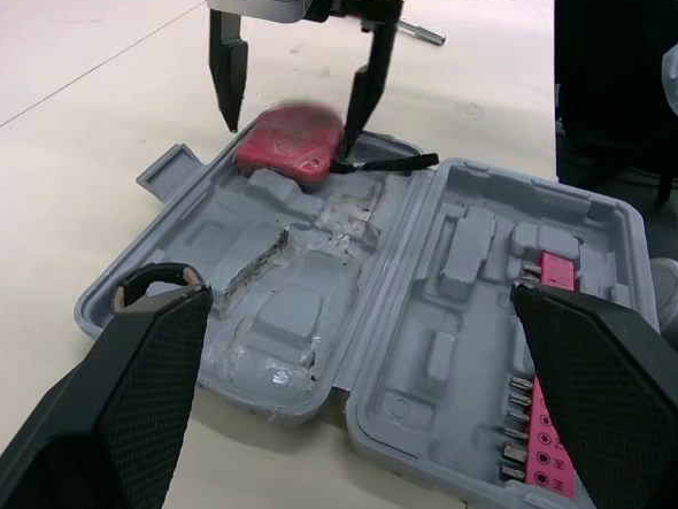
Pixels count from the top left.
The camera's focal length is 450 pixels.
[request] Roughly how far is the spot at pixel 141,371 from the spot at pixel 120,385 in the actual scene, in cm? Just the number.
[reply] 0.6
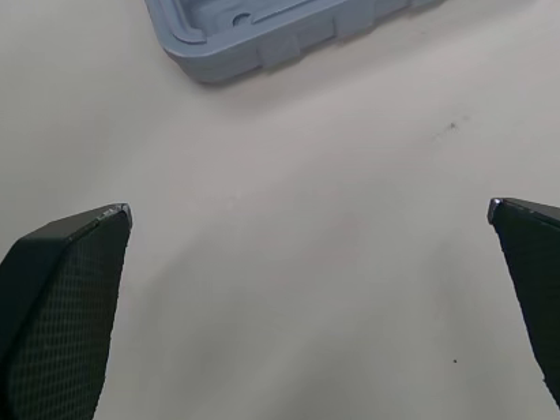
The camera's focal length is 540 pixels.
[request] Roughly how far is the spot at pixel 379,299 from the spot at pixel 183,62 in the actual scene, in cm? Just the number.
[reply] 9.0
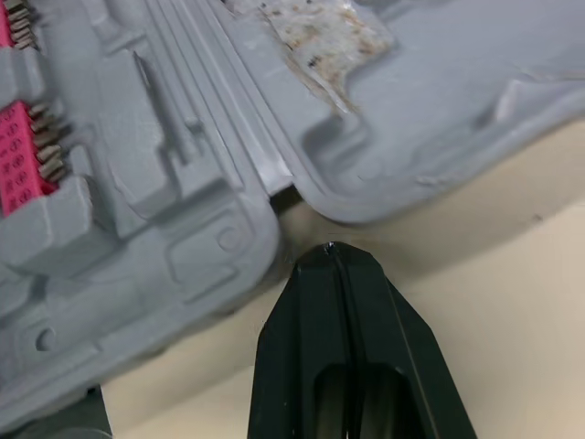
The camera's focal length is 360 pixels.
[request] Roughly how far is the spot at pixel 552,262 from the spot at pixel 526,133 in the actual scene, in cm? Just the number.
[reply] 3.5
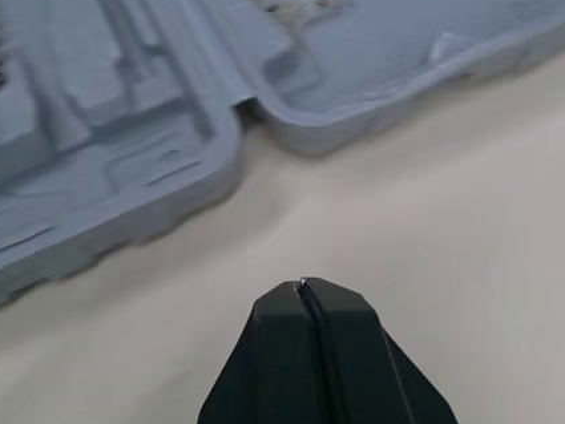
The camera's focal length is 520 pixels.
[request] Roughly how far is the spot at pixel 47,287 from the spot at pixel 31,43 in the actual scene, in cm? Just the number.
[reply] 9.1
